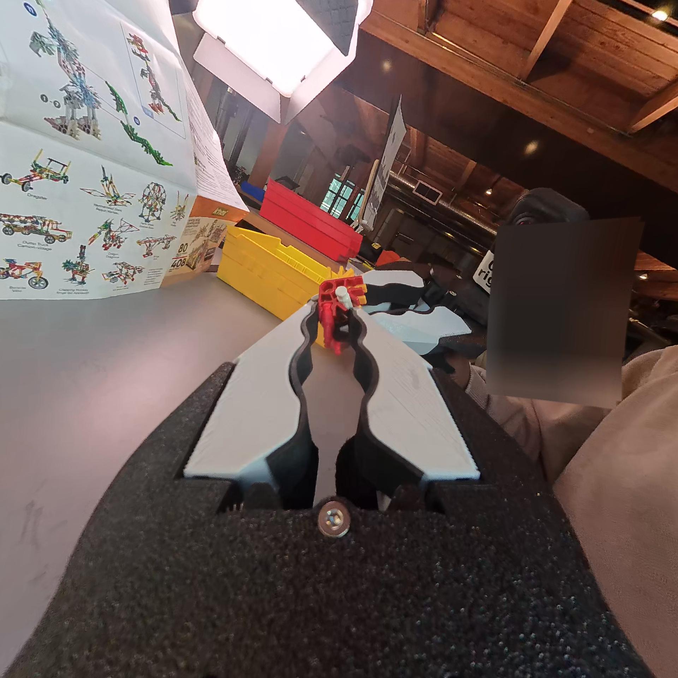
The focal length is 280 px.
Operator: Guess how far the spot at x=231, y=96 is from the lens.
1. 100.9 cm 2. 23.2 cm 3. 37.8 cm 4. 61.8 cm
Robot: 4
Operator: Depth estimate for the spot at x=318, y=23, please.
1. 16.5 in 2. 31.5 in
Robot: 1
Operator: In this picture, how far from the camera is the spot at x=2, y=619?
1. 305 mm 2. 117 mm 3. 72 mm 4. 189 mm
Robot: 2
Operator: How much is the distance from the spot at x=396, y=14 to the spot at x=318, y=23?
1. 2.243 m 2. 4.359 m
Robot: 2
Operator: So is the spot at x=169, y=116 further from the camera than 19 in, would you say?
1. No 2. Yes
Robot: 1
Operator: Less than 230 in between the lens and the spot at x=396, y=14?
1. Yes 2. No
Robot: 1
